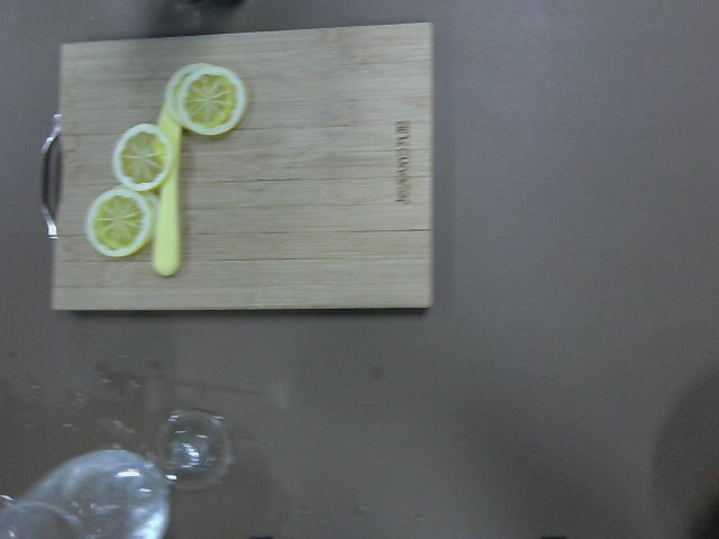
estimated 3D distance, the spot at pixel (289, 218) to the spot at pixel (33, 386) - 28.1 centimetres
3D distance between the spot at pixel (472, 403) and the spot at pixel (513, 116) - 24.5 centimetres
the spot at pixel (187, 94) distance to camera - 43.9 centimetres
Euclidean the spot at pixel (438, 323)–the spot at pixel (187, 94) - 28.7 centimetres
measured depth of the spot at pixel (124, 182) - 44.4 centimetres
the spot at pixel (472, 403) camera range - 43.3 centimetres
